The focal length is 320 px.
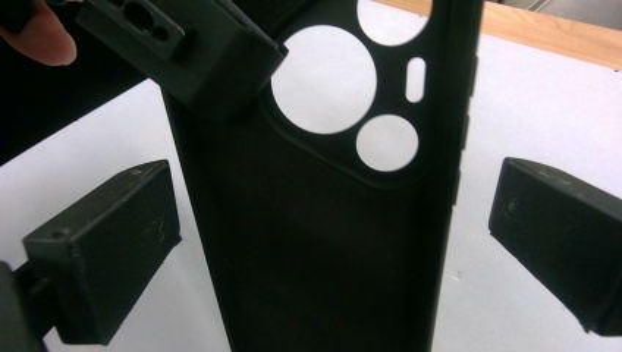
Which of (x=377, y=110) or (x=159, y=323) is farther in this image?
(x=159, y=323)

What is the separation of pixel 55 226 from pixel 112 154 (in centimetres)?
30.5

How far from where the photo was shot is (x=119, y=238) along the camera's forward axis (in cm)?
6.9

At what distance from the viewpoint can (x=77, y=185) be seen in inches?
12.03

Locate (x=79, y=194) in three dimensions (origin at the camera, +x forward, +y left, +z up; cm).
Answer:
(29.8, 21.7, -1.8)

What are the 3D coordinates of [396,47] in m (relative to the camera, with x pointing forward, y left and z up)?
(0.067, -0.018, 0.027)

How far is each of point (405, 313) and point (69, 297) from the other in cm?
8.5

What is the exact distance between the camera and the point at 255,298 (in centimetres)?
11.5

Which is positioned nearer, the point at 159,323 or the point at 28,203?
the point at 159,323

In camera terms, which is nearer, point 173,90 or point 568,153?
point 173,90

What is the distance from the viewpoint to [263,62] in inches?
2.52

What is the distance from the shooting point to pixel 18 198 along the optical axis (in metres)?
0.31

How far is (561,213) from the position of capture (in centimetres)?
7.5

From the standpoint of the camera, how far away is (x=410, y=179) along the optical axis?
7.9 cm

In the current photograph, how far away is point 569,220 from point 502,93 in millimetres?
257

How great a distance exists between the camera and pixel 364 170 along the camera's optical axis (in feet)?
0.27

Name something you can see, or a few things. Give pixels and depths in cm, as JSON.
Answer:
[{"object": "case", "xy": [323, 235], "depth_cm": 8.8}]

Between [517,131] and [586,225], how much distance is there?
0.734ft
